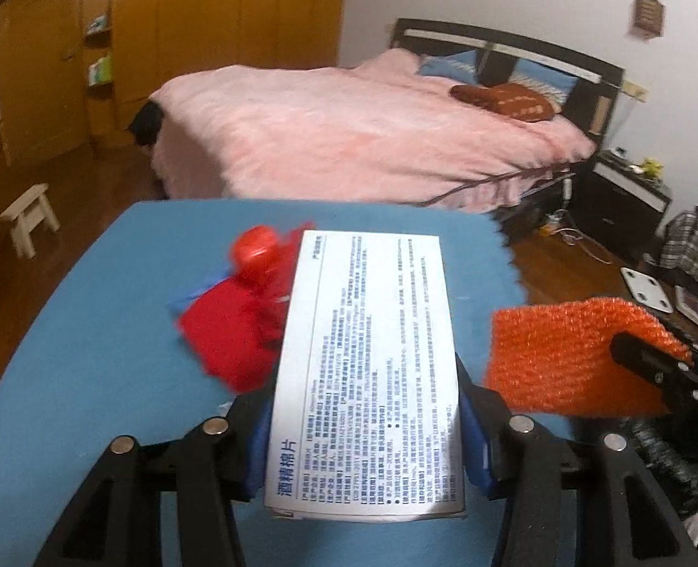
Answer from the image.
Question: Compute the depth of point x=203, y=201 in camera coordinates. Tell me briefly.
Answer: Seen from the camera, point x=203, y=201 lies at a depth of 0.5 metres.

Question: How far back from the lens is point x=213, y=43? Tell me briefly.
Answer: Seen from the camera, point x=213, y=43 lies at a depth of 2.2 metres.

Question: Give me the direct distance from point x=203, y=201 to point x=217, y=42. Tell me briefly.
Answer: Measured point to point, point x=203, y=201 and point x=217, y=42 are 2.8 metres apart.

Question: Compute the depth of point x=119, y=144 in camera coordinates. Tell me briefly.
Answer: The camera sees point x=119, y=144 at a depth of 2.2 metres.

